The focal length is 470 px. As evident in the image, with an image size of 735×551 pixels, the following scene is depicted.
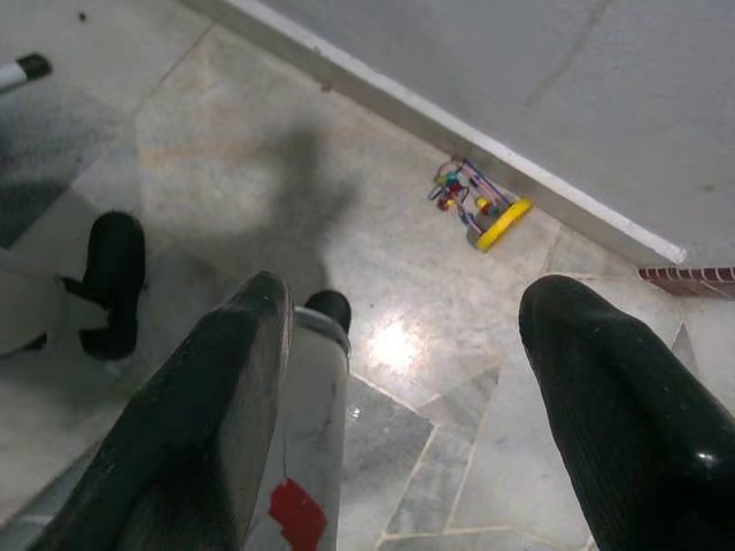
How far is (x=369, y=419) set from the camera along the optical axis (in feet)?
2.128

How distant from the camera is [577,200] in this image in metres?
0.537

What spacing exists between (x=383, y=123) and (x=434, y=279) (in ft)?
0.750

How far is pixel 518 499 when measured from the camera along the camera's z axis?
2.126ft

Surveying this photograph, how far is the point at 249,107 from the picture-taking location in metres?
0.655

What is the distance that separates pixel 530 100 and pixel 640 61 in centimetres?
11.5

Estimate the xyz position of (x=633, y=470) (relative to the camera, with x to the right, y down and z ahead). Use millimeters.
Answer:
(36, 27, 62)

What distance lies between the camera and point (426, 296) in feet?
2.130

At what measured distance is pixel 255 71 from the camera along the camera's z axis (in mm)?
655

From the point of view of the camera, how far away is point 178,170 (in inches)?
25.81

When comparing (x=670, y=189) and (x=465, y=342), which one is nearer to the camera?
(x=670, y=189)

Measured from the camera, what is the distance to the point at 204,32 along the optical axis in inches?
25.78

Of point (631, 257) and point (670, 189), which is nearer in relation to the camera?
point (670, 189)

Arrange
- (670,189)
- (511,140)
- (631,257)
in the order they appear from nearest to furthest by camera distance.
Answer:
(670,189)
(511,140)
(631,257)

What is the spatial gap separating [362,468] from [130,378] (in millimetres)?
345

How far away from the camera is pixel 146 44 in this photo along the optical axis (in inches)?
25.79

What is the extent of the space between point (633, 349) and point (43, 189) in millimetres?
772

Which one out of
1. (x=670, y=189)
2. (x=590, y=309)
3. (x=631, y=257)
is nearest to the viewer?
(x=590, y=309)

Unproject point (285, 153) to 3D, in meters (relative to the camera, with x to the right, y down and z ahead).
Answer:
(-0.112, -0.161, 0.655)

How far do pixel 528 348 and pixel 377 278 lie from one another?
55.0cm

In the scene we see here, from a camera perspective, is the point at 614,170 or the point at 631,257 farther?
the point at 631,257

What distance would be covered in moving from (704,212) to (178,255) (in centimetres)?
62.2

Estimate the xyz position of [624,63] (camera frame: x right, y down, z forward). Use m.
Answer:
(0.180, -0.142, 0.324)
